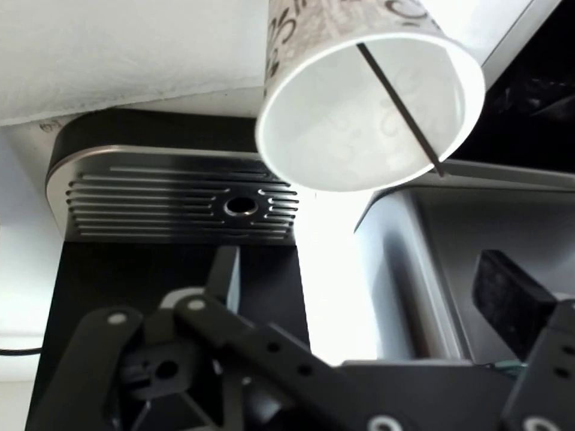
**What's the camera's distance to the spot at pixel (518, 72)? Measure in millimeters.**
313 mm

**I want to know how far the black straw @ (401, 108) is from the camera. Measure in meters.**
0.206 m

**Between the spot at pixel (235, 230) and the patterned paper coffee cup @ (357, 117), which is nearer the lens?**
The patterned paper coffee cup @ (357, 117)

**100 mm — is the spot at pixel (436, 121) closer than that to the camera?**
No

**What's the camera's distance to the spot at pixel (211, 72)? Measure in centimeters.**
27.7 cm

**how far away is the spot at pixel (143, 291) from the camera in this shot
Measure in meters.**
0.345 m

